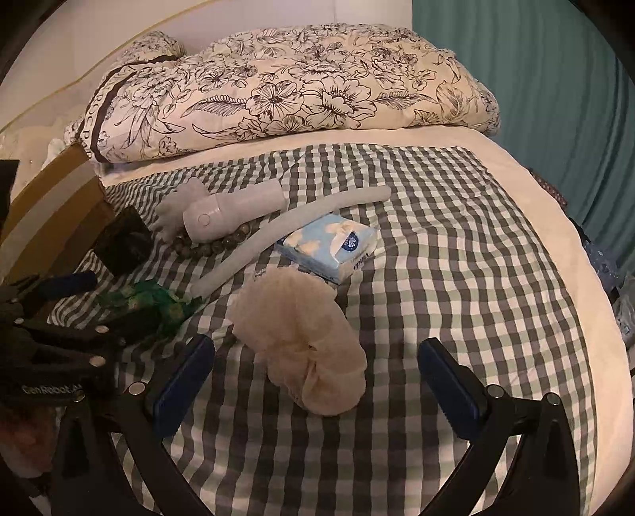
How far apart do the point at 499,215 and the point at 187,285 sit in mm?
311

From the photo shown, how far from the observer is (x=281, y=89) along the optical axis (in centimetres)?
35.3

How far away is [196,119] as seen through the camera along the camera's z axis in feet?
1.174

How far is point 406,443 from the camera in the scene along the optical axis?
0.331ft

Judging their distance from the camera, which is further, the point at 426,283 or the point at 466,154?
the point at 466,154

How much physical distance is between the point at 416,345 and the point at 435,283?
5.2 centimetres

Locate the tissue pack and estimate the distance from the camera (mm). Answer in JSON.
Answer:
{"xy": [333, 246], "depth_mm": 177}

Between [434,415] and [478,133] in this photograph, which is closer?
[434,415]

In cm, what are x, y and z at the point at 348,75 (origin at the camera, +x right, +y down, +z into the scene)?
(5.7, -35.2, 34.8)

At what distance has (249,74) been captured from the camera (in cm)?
35.2

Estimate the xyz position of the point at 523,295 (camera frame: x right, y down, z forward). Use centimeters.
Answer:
(16.5, 2.3, 14.4)

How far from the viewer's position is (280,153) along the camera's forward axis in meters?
0.319

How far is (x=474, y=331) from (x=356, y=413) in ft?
0.319

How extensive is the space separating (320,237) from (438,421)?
15.2 cm

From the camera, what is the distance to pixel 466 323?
0.478 ft

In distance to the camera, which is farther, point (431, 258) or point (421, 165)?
point (421, 165)

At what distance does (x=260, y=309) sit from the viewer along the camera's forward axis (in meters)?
0.124

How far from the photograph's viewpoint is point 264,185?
222mm
